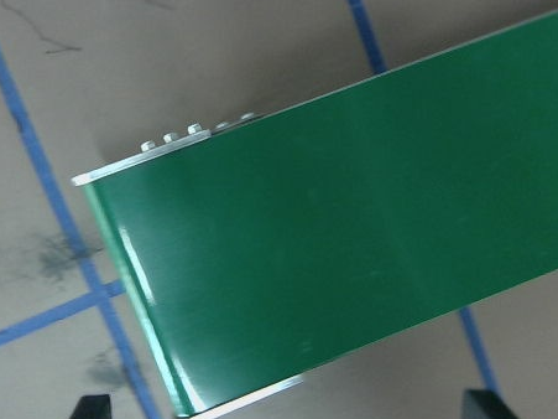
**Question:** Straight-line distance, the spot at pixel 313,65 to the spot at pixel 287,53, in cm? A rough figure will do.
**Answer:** 2 cm

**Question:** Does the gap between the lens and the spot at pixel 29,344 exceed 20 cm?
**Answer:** yes

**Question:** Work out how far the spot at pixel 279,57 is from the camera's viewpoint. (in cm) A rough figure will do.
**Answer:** 39 cm

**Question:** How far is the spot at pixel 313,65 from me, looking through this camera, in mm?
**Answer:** 399 mm

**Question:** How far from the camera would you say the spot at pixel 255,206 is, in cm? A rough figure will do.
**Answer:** 34 cm

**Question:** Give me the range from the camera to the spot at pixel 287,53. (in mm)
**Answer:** 395 mm

